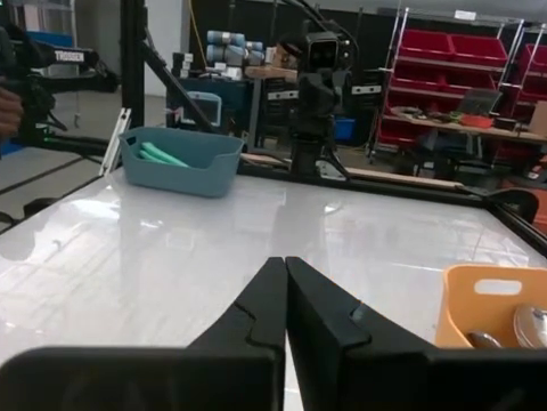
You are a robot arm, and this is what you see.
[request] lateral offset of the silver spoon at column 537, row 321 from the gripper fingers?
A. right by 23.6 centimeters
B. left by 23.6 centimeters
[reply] A. right by 23.6 centimeters
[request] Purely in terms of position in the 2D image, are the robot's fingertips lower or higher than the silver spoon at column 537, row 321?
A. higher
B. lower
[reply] A. higher
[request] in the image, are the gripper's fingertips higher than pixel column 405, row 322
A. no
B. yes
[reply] B. yes
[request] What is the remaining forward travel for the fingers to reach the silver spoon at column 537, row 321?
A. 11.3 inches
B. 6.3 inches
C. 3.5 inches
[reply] B. 6.3 inches
